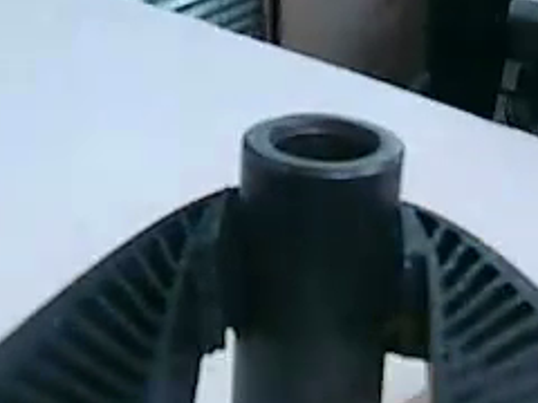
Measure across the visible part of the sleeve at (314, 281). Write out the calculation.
True span ≈ 1.9 cm
Endpoints: (240, 276), (399, 287)
Span in pixels = √((399 - 240)² + (287 - 276)²) = 159 px
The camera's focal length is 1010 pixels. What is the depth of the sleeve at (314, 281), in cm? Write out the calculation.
Distance = focal length · true span / span in pixels = 1010 · 1.9 / 159 = 12.1 cm
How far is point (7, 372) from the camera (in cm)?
9.3
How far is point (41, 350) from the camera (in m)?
0.096
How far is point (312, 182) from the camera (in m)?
0.115
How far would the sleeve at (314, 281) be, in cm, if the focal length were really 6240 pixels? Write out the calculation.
Distance = focal length · true span / span in pixels = 6240 · 1.9 / 159 = 74.6 cm
